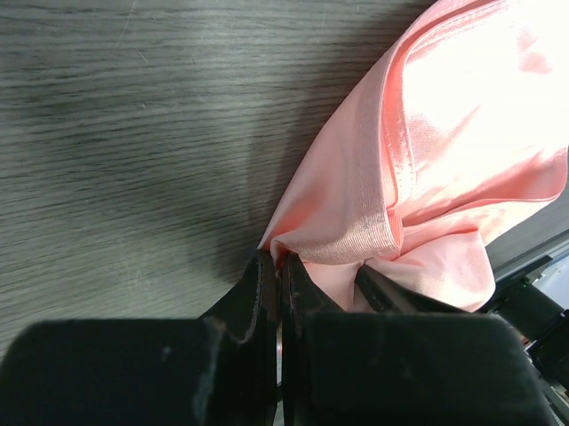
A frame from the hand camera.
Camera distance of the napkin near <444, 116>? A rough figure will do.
About 163 mm.
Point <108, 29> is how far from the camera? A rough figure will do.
The depth is 75 mm.
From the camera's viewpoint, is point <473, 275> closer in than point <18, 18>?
Nope
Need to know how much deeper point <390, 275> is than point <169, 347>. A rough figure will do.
By about 162 mm.
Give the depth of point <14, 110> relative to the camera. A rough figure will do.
About 76 mm.
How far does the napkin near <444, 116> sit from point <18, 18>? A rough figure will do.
Best guess: 159 mm.
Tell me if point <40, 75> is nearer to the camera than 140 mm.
Yep
